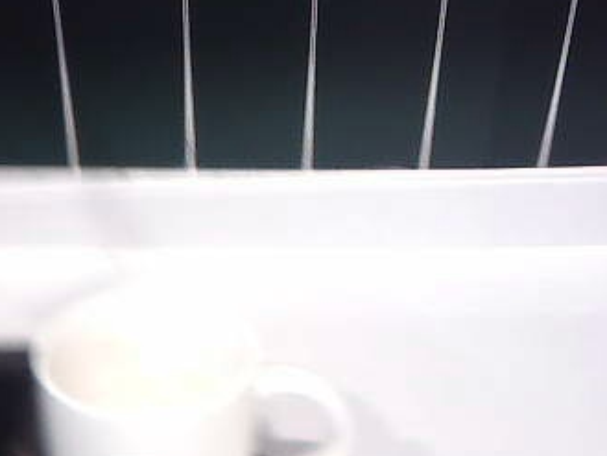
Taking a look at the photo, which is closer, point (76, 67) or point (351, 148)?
point (76, 67)

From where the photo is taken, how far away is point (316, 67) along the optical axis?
531 millimetres

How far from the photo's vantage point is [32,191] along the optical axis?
53.5 cm

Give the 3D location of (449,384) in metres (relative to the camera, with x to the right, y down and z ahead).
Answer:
(0.078, 0.085, 0.459)

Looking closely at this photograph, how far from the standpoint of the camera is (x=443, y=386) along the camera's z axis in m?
0.457

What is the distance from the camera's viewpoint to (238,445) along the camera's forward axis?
0.312m

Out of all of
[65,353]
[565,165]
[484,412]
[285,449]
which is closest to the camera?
[65,353]

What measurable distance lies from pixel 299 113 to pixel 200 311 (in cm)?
22.7

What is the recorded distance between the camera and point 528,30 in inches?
21.08

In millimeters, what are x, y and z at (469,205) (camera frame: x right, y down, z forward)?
(109, -14, 576)

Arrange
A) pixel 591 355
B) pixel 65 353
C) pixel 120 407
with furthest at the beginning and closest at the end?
pixel 591 355, pixel 120 407, pixel 65 353

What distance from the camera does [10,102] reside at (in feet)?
1.702

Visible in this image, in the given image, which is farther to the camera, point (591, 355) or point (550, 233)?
point (550, 233)

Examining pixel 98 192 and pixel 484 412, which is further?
pixel 98 192

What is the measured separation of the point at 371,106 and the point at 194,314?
0.813ft

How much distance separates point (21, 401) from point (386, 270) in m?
0.257

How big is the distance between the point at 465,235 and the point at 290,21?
0.187 meters

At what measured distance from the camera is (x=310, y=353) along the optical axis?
47.5 centimetres

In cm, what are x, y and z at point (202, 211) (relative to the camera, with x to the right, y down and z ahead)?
(-6.7, -1.1, 55.5)

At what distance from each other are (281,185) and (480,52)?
14.4cm

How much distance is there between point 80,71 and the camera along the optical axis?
1.691 feet

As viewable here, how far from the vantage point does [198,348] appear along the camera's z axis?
33.7 centimetres

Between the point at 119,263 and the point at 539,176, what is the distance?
28.2 cm
